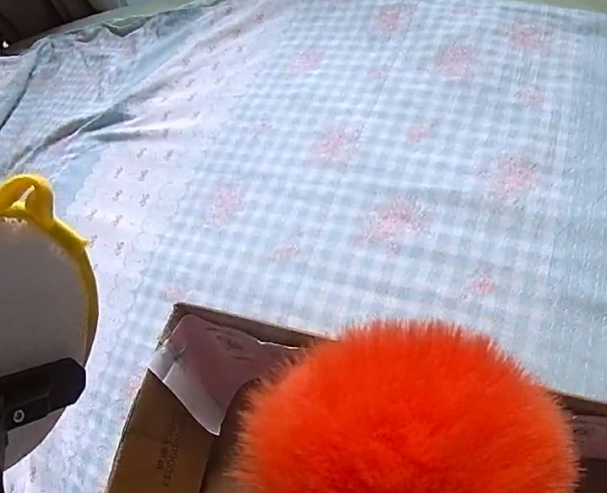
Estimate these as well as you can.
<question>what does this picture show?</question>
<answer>a fluffy bright orange ball in front of an open cardboard box on a blue and white checked cloth with pink flowers.</answer>
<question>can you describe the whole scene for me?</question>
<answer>a pale blue and white checked cloth with pink floral patches covers most of the view, with some wrinkles toward the upper left. an open cardboard box sits at the bottom, partly hidden by a fluffy bright orange ball. at the left edge there's a rounded white object with a yellow rim and loop, with a black piece in front of it.</answer>
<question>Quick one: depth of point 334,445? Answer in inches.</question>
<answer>3.2 in</answer>
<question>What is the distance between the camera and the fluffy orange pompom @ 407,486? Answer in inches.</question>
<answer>2.9 in</answer>
